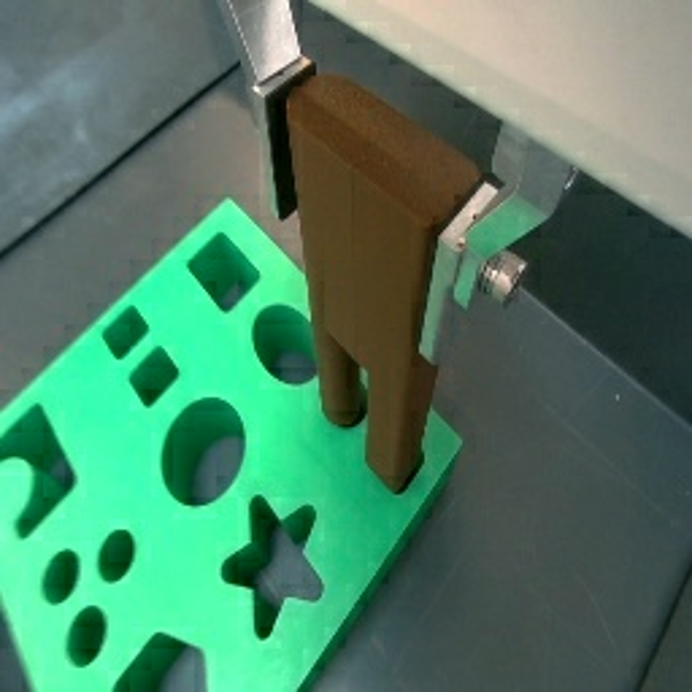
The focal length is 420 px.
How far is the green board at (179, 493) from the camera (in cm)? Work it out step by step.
True span ≈ 23.4 cm
Opposite edges: (56, 363), (327, 650)
Span in the image = sqrt((327 - 56)^2 + (650 - 363)^2) = 395 px
Distance from the camera = focal length * true span / span in the image = 420 * 23.4 / 395 = 24.9 cm
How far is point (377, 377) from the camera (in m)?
0.174
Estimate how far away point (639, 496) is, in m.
0.277
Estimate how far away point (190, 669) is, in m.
0.256
